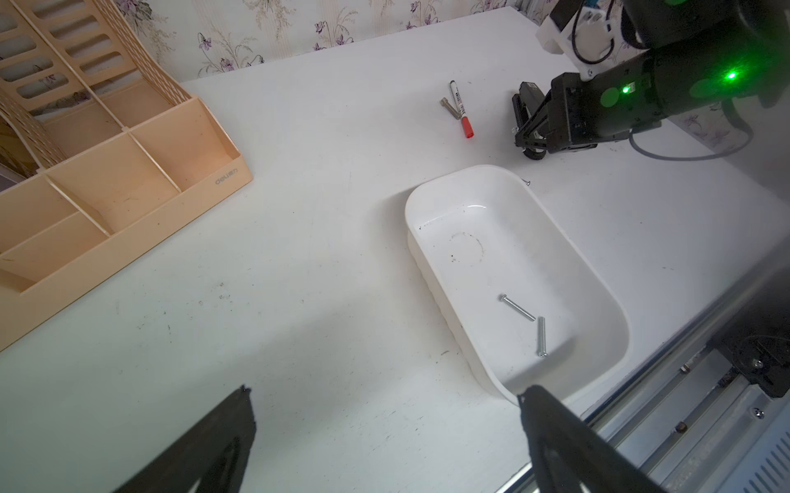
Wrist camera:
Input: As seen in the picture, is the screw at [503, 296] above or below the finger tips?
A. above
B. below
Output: A
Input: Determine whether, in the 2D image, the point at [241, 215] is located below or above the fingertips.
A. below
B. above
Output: B
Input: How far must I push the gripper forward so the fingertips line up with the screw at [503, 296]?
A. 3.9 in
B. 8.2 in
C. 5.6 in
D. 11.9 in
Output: B
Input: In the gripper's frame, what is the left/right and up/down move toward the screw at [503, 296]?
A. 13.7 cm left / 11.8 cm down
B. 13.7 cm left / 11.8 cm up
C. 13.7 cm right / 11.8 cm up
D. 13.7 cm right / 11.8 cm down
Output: D
